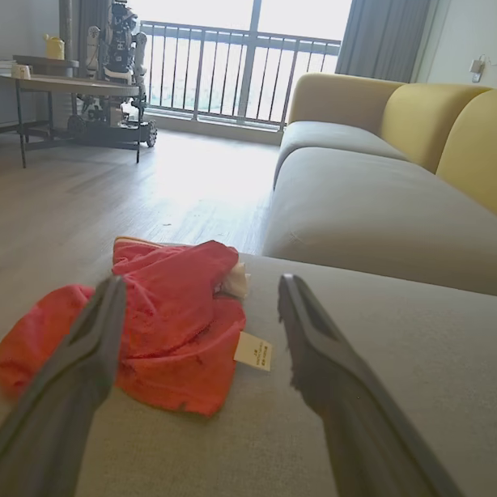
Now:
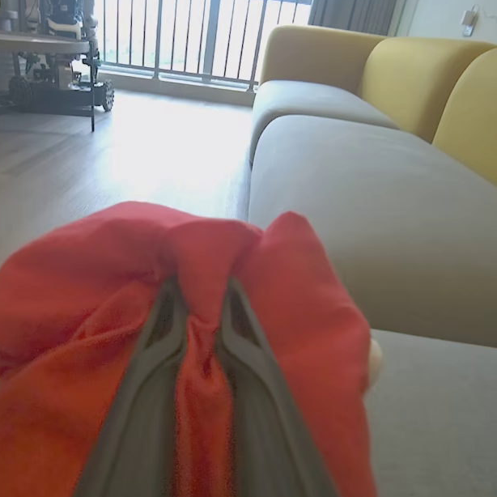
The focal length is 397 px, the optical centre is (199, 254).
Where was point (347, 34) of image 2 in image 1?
[368, 81]
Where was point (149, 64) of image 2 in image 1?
[189, 107]
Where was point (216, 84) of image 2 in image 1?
[249, 125]
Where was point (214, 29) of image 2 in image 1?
[248, 77]
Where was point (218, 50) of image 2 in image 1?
[251, 96]
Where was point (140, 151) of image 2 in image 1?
[178, 179]
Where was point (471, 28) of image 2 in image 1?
[479, 75]
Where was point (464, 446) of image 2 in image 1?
[364, 298]
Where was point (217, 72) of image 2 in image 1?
[250, 115]
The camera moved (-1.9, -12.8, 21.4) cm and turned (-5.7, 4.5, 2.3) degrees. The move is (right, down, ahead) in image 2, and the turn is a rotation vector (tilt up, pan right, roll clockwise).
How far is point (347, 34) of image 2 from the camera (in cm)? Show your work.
Same point in image 1: (368, 81)
Lens distortion: small
Without the rotation = (368, 81) rotated by (5.7, -4.5, -2.3) degrees = (332, 31)
Disparity in x = 332 − 347 = -15 px
Pixels from centre = 332 − 199 = 133 px
Depth = (focal length × move right − pixels from centre × move ahead) / disparity = (397 × (-1.9) − 133 × 21.4) / (-15) = (-754.3 − 2846.2) / (-15) = -3600.5 / (-15) = 240.0 cm
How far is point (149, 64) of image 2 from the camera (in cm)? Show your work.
Same point in image 1: (189, 107)
Lens distortion: small
Without the rotation = (189, 107) rotated by (5.7, -4.5, -2.3) degrees = (150, 60)
Disparity in y = 60 − 64 = -4 px, too small to triangulate
Depth by eye ≈ 366.3 cm
